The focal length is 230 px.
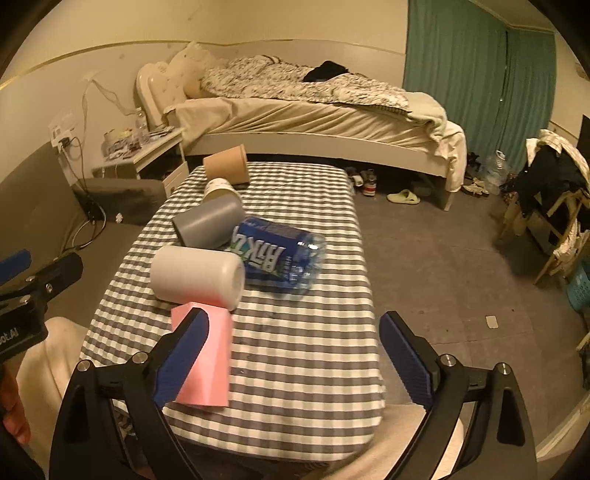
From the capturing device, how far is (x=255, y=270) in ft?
1.006

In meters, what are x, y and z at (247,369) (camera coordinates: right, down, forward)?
(-0.050, 0.130, 0.214)

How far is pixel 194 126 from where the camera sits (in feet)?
3.884

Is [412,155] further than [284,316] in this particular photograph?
Yes

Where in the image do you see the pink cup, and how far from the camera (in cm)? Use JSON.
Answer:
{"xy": [207, 358], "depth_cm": 17.6}

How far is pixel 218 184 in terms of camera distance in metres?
0.358

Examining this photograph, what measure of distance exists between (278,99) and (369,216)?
2.887 ft

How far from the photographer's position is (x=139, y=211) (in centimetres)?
68.8

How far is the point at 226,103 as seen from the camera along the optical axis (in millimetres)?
1131

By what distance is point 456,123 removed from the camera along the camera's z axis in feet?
6.853

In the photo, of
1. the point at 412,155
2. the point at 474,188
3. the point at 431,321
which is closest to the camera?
the point at 431,321

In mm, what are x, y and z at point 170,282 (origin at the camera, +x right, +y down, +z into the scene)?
(-139, 38, 226)

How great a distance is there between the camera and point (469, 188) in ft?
5.192

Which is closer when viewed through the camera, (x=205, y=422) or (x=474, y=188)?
(x=205, y=422)

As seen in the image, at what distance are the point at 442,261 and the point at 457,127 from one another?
86.3cm

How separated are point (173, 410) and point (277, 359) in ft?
0.432

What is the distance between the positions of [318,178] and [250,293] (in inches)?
12.98

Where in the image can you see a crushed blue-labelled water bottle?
(280, 255)

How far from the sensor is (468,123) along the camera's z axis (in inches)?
80.00
